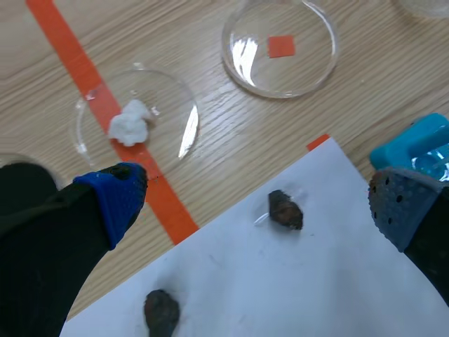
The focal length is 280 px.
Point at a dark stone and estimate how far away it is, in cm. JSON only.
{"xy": [285, 209], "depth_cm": 17.2}
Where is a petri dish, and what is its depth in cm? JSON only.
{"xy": [279, 45], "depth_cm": 22.3}
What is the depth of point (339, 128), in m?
0.206
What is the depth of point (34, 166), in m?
0.197
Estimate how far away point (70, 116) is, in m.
0.209
